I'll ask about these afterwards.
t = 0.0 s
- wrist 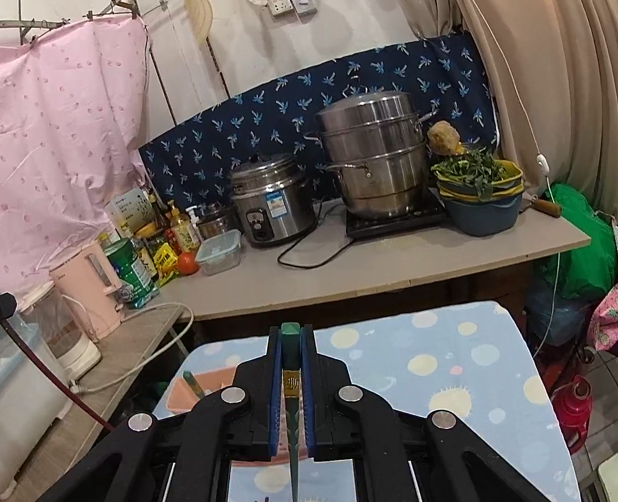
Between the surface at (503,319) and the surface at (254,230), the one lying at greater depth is the surface at (254,230).
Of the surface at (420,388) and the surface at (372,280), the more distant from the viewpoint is the surface at (372,280).
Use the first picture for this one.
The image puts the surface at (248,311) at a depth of 27 inches.
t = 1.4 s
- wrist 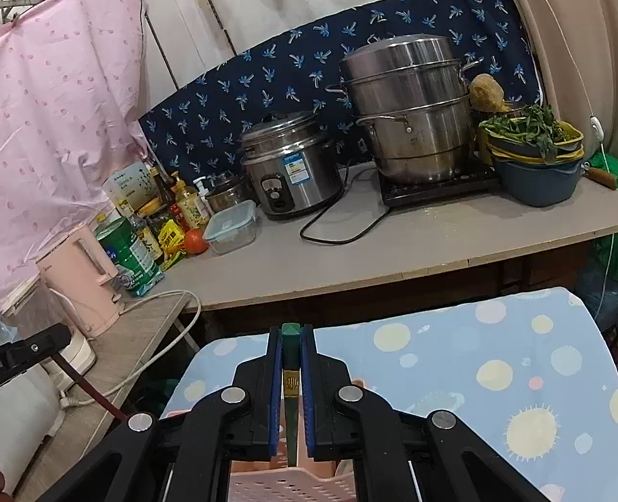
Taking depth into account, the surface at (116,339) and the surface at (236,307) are 11 inches apart.
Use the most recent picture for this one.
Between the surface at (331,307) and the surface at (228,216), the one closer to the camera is the surface at (331,307).
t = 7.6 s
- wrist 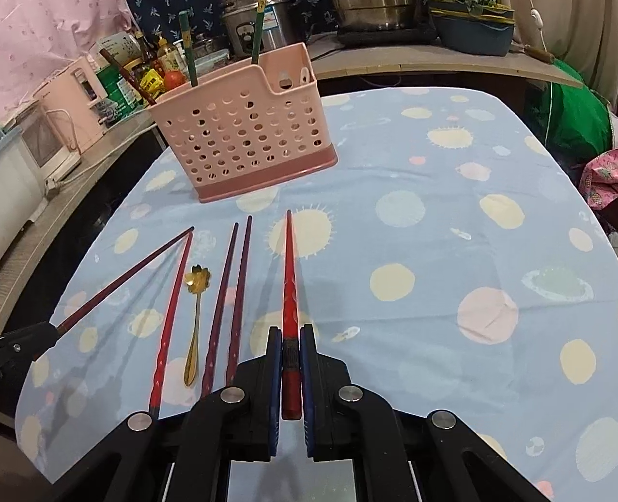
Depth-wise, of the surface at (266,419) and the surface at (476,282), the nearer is the surface at (266,419).
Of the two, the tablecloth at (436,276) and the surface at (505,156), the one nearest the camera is the tablecloth at (436,276).
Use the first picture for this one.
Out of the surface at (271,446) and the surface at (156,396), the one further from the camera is the surface at (156,396).
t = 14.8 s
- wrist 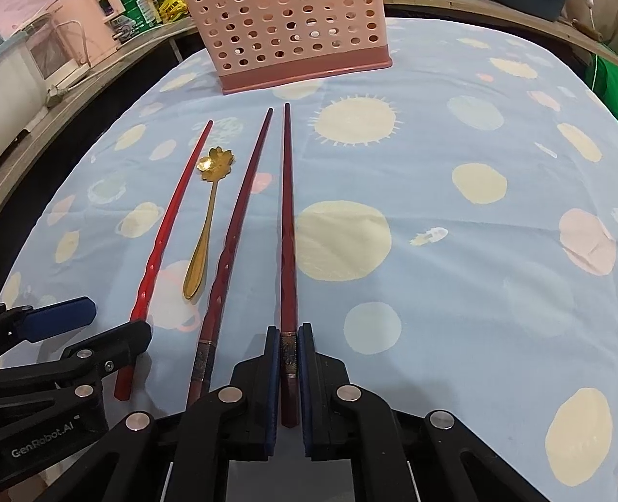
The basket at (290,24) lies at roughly 9 inches from the camera.
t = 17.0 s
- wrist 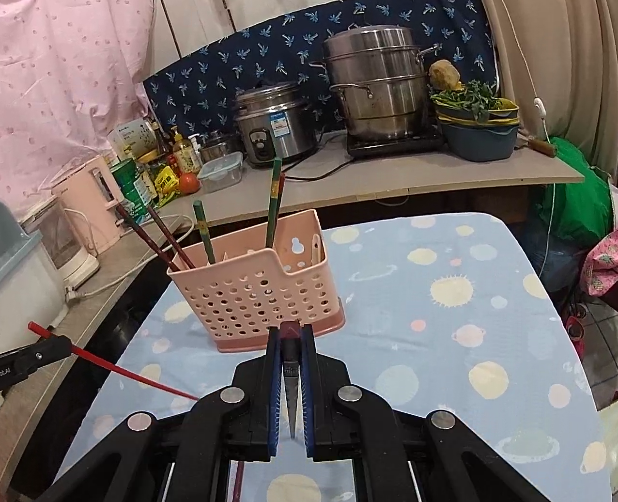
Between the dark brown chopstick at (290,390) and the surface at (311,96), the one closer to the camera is the dark brown chopstick at (290,390).
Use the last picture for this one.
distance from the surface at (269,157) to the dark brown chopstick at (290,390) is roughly 35 inches
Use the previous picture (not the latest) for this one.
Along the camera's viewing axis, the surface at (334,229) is 6 inches out.
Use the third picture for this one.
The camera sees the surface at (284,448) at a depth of 6 inches.
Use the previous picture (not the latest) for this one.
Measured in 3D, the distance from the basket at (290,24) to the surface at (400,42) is 6 inches.
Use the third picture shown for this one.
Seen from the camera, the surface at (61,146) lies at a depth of 21 inches.
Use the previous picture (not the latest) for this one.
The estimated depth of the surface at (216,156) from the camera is 8 inches.
